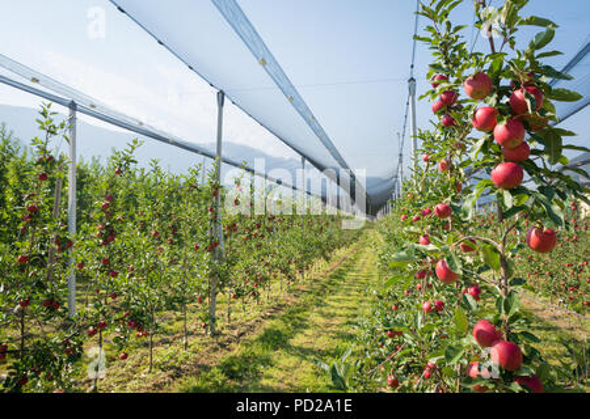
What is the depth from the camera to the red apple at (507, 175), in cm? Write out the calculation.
Opposite edges: (490, 175), (524, 175)
Real size parallel to the image plane ≈ 10.7 cm
Size in pixels = 524 - 490 = 34 px
Focal length ≈ 270 px
Distance = focal length × real size / size in pixels = 270 × 10.7 / 34 = 85.0 cm
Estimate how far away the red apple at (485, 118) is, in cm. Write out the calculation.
Opposite edges: (472, 118), (497, 118)
Real size parallel to the image plane ≈ 8.6 cm
Size in pixels = 497 - 472 = 25 px
Distance = focal length × real size / size in pixels = 270 × 8.6 / 25 = 92.9 cm
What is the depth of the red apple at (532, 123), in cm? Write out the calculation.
Opposite edges: (516, 120), (548, 120)
Real size parallel to the image plane ≈ 10.6 cm
Size in pixels = 548 - 516 = 32 px
Distance = focal length × real size / size in pixels = 270 × 10.6 / 32 = 89.4 cm
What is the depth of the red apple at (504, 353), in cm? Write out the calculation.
Opposite edges: (490, 355), (522, 355)
Real size parallel to the image plane ≈ 9.8 cm
Size in pixels = 522 - 490 = 32 px
Distance = focal length × real size / size in pixels = 270 × 9.8 / 32 = 82.7 cm
